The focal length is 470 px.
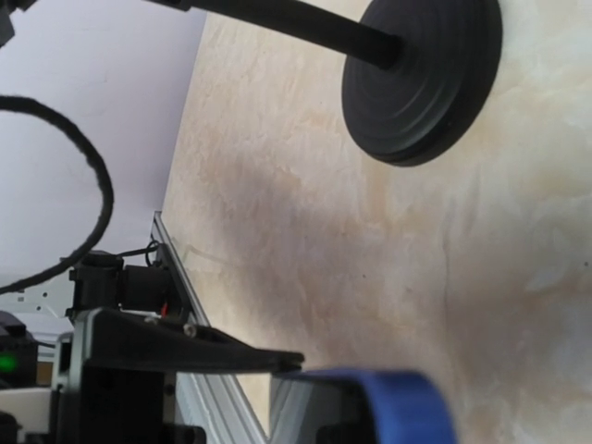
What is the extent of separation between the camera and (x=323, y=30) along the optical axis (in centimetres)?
20.8

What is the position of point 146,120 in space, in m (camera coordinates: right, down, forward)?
(-0.244, -0.171, 0.766)

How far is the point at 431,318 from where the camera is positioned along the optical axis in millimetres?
215

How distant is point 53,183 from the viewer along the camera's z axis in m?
0.74

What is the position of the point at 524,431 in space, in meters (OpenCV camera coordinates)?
(0.089, 0.080, 0.161)

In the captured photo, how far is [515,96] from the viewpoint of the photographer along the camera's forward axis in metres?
0.19

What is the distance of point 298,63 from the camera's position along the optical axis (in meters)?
0.38

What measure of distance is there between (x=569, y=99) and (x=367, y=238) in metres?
0.14

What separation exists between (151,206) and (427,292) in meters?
0.68

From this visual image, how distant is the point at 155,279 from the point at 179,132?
0.25m

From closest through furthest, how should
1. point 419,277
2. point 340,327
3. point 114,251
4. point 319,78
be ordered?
1. point 419,277
2. point 340,327
3. point 319,78
4. point 114,251

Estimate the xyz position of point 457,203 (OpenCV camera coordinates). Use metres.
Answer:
(0.076, -0.009, 0.210)

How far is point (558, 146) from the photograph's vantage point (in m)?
0.17

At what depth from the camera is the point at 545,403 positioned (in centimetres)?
15.5

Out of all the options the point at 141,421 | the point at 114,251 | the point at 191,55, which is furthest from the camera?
the point at 114,251

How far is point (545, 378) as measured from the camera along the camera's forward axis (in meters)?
0.16

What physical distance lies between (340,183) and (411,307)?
0.335 feet

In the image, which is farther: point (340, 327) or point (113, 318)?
point (340, 327)

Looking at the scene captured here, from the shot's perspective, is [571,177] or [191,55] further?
[191,55]

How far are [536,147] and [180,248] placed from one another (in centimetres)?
53.4

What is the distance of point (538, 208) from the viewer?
171mm

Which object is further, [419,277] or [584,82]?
[419,277]

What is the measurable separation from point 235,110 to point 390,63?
30.2 cm
